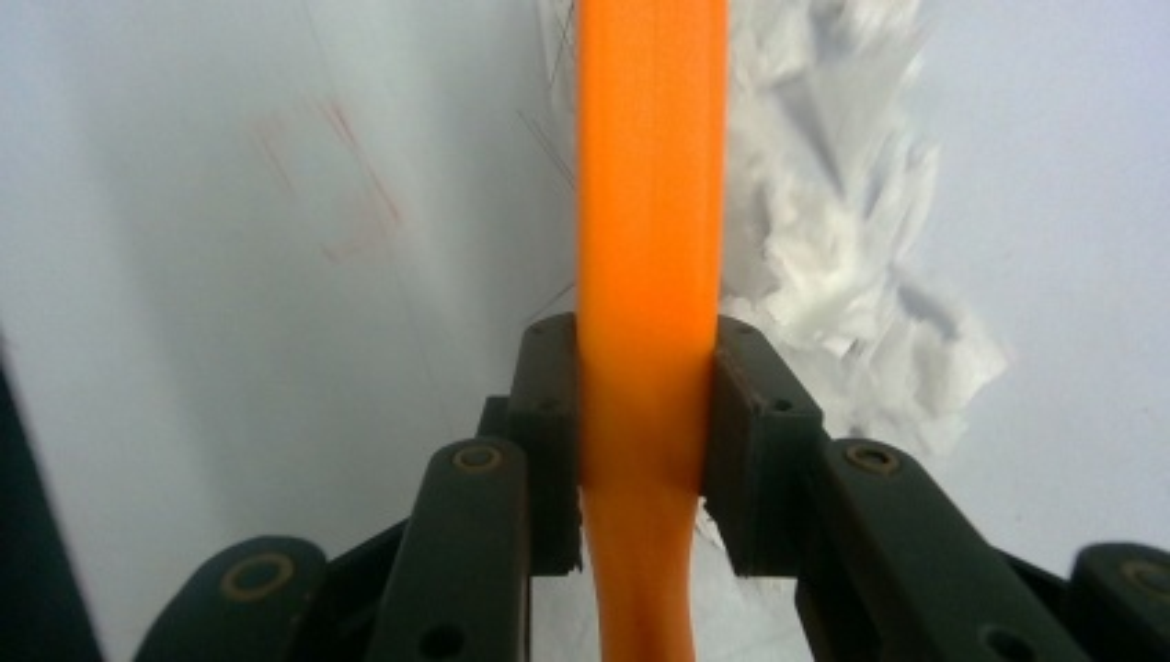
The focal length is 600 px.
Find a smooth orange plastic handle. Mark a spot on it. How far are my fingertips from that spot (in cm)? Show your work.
Where the fingertips would meet: pixel (631, 365), depth ≈ 11.2 cm
Smooth orange plastic handle: pixel (652, 56), depth ≈ 8.3 cm
Ahead = object depth − fingertip depth = 8.3 − 11.2 = -2.9 cm
Right of the fingertips ≈ 0.1 cm
Down from the fingertips ≈ -4.4 cm
Total distance = √(ahead² + right² + down²) = √((-2.9)² + 0.1² + (-4.4)²) = 5.3 cm
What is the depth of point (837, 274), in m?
0.184
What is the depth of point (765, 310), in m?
0.181
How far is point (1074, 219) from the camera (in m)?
0.190
